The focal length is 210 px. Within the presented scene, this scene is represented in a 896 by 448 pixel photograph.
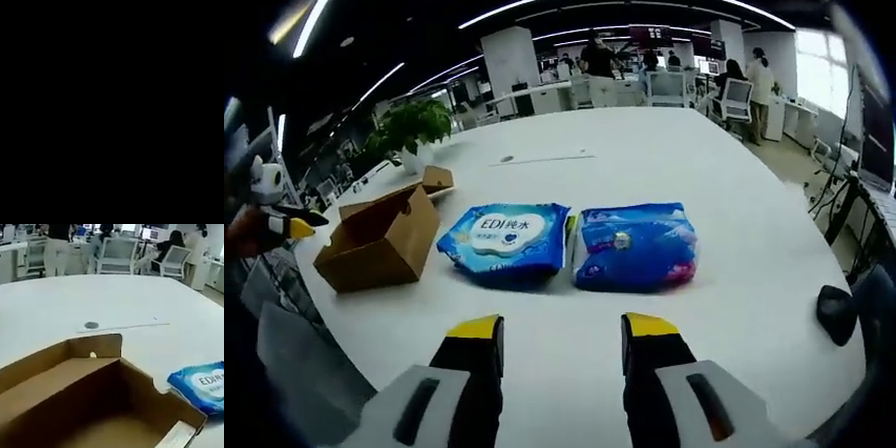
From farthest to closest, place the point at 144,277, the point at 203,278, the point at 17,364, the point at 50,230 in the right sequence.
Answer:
the point at 203,278, the point at 50,230, the point at 144,277, the point at 17,364

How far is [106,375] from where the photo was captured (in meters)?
0.295

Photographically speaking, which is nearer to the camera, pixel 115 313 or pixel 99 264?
pixel 115 313

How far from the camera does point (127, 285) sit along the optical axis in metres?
0.970

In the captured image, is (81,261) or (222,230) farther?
(222,230)

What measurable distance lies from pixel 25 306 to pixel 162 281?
0.776 meters

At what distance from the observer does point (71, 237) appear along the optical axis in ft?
8.518

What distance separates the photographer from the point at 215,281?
13.530 ft

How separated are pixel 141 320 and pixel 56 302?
1.025 feet

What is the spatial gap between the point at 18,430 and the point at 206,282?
181.36 inches

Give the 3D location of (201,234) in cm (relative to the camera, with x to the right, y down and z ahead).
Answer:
(131.1, -173.7, 281.8)

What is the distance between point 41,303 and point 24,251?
2532mm

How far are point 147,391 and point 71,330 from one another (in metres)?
0.327

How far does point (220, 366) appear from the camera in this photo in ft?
1.318

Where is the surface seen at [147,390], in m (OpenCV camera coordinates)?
(0.050, 0.076, 0.276)

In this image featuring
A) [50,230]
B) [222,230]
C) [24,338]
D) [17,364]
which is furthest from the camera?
[222,230]

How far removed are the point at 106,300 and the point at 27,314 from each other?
0.293 meters

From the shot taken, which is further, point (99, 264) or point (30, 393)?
point (99, 264)

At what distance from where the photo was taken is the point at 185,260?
2.886 m

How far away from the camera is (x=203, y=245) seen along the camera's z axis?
301.9cm

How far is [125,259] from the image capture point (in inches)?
104.32

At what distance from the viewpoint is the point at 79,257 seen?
2852mm

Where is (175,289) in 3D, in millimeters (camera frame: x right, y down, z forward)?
(330, -259, 1044)
